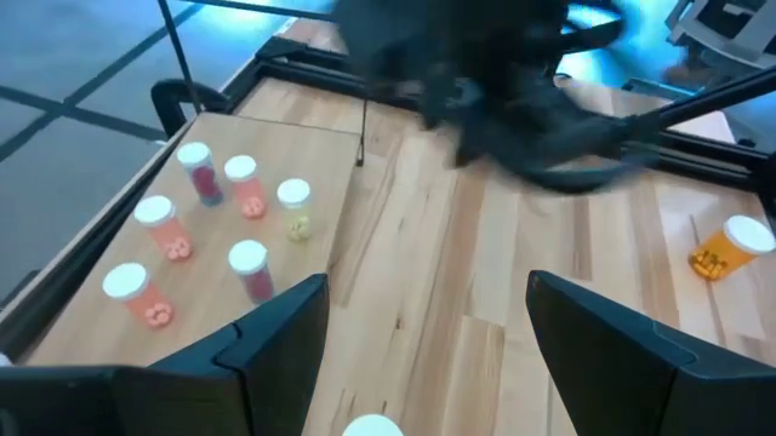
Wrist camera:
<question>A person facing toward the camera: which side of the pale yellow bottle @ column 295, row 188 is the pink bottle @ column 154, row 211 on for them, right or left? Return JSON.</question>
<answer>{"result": "right"}</answer>
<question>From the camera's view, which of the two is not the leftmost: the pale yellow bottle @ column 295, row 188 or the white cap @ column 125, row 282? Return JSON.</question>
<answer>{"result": "the pale yellow bottle"}</answer>
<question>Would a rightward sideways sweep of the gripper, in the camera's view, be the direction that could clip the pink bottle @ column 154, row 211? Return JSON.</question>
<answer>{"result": "no"}</answer>
